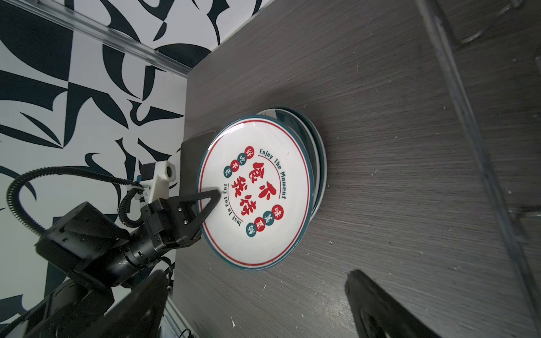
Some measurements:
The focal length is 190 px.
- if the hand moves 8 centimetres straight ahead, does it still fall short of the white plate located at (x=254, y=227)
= Yes.
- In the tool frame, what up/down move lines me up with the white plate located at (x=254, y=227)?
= 10.2 centimetres down.
